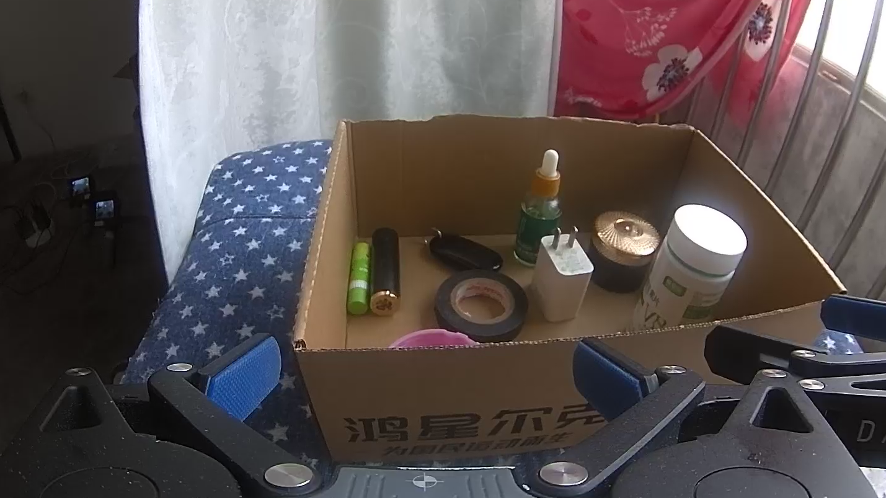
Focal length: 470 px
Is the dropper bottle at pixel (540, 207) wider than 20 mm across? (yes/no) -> yes
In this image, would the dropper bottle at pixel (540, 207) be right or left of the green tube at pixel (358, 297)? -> right
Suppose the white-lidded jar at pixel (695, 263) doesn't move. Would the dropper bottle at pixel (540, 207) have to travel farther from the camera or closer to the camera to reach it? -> closer
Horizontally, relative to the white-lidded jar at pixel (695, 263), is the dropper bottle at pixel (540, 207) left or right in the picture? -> left
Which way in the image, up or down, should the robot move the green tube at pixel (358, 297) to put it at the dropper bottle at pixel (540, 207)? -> up
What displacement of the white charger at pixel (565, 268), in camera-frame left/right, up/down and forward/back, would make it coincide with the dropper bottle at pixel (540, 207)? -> left 7 mm, then up 43 mm, then forward 41 mm
